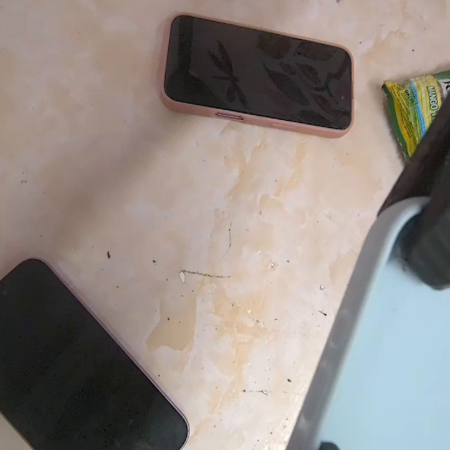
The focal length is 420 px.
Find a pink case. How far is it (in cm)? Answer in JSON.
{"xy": [257, 74], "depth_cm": 31.7}
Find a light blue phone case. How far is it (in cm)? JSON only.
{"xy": [421, 394], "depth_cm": 10.6}
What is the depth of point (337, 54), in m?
0.334
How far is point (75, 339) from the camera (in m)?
0.257
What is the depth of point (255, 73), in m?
0.317
